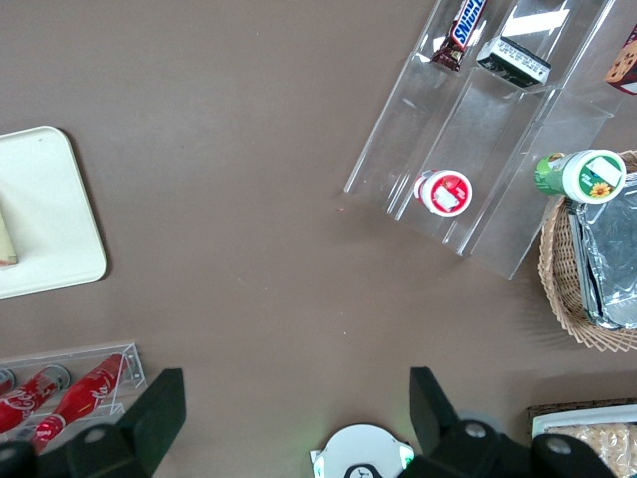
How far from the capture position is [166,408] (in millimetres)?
125

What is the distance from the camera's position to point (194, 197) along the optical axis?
622mm

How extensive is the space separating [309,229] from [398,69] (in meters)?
0.274

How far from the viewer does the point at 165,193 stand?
0.620m

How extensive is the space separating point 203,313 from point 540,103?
610 millimetres

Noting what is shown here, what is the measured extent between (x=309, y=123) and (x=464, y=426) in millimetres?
545

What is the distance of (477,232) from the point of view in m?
0.591

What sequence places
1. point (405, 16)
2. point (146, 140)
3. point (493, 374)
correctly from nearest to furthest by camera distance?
point (405, 16), point (146, 140), point (493, 374)

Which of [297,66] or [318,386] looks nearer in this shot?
[297,66]

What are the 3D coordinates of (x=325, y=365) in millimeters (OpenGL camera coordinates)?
(2, -227, -688)

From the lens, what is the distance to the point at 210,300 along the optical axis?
661 mm

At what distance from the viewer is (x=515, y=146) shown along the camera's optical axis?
1.944 ft

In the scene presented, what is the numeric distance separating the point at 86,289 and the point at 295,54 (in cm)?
50.2

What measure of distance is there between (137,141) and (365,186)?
0.355 m

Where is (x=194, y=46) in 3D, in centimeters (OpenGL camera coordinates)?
(-18.8, 27.4, -57.3)

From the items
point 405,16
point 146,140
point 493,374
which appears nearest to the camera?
point 405,16

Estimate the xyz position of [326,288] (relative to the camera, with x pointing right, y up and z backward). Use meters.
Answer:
(0.004, -0.086, -0.655)

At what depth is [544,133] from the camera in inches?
21.97

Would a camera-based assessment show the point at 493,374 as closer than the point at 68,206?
No

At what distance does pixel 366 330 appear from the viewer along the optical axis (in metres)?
0.673

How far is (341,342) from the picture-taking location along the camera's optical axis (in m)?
0.677

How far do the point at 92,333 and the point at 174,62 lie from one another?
18.22 inches

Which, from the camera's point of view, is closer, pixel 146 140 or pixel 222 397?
pixel 146 140
